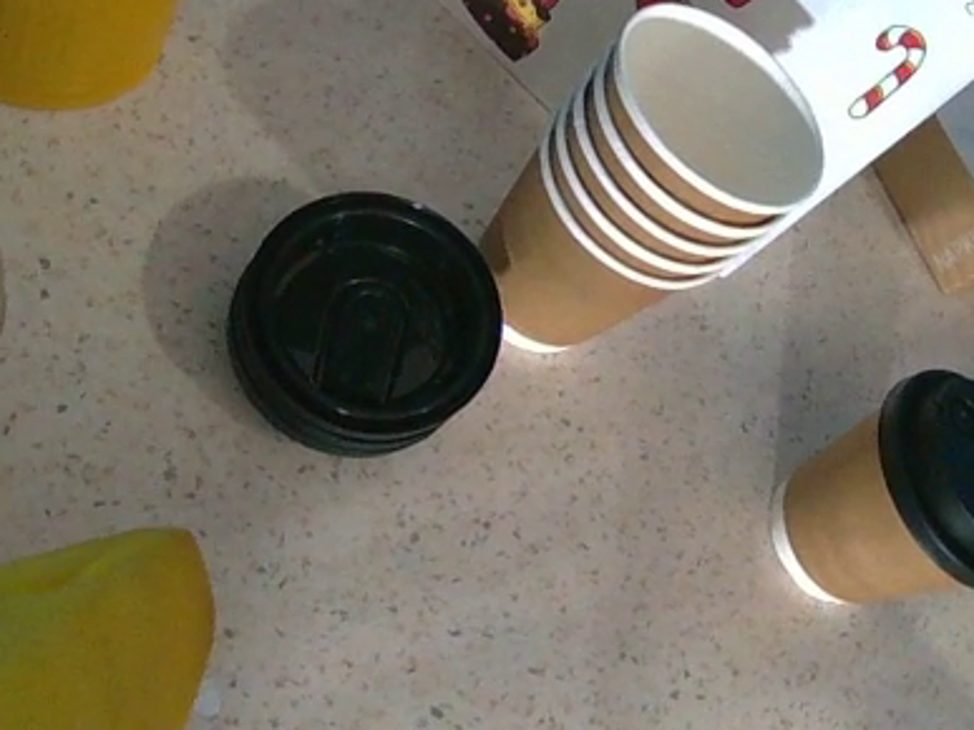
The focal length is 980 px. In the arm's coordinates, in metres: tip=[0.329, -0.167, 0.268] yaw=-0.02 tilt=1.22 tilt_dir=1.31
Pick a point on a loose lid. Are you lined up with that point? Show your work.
Loose lid: pixel (368, 323)
Going straight down, the gripper lands: below the image
Gap right in the image ≈ 0.027 m
Gap up in the image ≈ 0.161 m
Image right, in the arm's axes = (cos(yaw), sin(yaw)) = (cos(-0.02), sin(-0.02)) = (1.000, -0.020)
Image up, in the arm's axes = (-sin(yaw), cos(yaw)) = (0.020, 1.000)
Move = gap right × image right + gap up × image up = 0.027 × (1.000, -0.020) + 0.161 × (0.020, 1.000) = (0.030, 0.160) m
Target = tip + move = (0.329, -0.167) + (0.030, 0.160) = (0.359, -0.007) m
Distance to move = √(0.030² + 0.160²) = 0.163 m
Lined up (within 0.02 m)? 0.163 ≥ 0.02, so no
